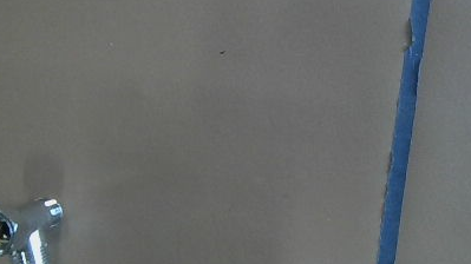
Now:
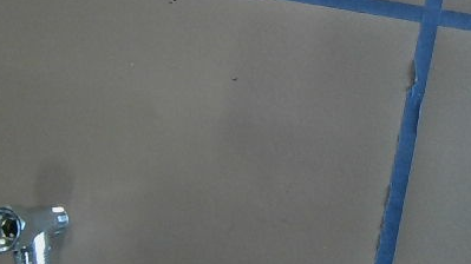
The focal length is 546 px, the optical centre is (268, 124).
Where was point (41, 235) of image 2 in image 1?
[36, 232]
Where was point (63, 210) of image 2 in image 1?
[55, 202]
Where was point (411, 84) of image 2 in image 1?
[408, 44]
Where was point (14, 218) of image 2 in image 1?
[5, 220]
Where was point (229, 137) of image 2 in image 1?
[222, 114]
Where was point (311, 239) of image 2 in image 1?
[314, 213]
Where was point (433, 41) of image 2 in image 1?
out of view
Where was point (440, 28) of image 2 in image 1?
out of view
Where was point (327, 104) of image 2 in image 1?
[322, 72]
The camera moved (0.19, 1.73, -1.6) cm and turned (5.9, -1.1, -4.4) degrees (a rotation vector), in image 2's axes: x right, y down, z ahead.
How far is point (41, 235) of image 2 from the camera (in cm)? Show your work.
Same point in image 1: (36, 232)
Lens distortion: small
Corrected for the turn = (36, 232) rotated by (-5.9, 1.1, 4.4) degrees = (33, 272)
Disparity in y = 272 − 235 = 37 px
Pixels from centre = 272 − 124 = 148 px
Depth = (focal length × move down − pixels from centre × move ahead) / disparity = (546 × 1.73 − 148 × (-1.6)) / 37 = (944.58 − (-236.8)) / 37 = 1181.38 / 37 = 31.9 cm
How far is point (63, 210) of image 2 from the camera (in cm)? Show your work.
Same point in image 1: (55, 202)
Lens distortion: small
Corrected for the turn = (55, 202) rotated by (-5.9, 1.1, 4.4) degrees = (56, 243)
Disparity in y = 243 − 210 = 33 px
Pixels from centre = 243 − 124 = 119 px
Depth = (focal length × move down − pixels from centre × move ahead) / disparity = (546 × 1.73 − 119 × (-1.6)) / 33 = (944.58 − (-190.4)) / 33 = 1134.98 / 33 = 34.4 cm
